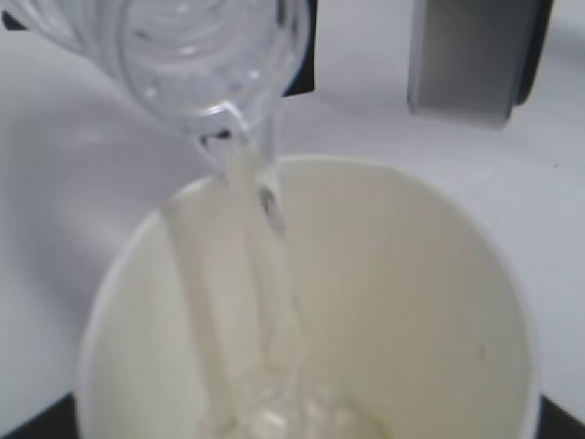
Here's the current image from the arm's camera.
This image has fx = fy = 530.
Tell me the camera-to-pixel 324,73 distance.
It's about 31.6 centimeters away.
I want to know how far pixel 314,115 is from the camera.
Its depth is about 28.7 centimeters.
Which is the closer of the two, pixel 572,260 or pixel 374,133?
Pixel 572,260 is nearer.
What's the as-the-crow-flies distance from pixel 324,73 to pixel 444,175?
About 10.4 centimeters.
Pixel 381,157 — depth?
26.5 centimeters from the camera.
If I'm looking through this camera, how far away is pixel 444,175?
About 25.8 centimeters.
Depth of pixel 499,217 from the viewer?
Its depth is about 24.1 centimeters.
